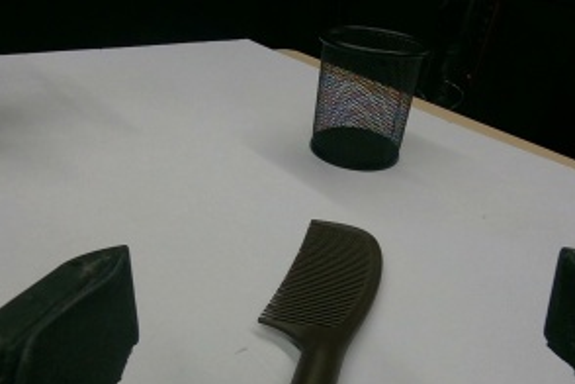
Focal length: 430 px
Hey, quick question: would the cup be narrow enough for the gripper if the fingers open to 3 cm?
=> No.
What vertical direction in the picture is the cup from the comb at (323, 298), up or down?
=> up
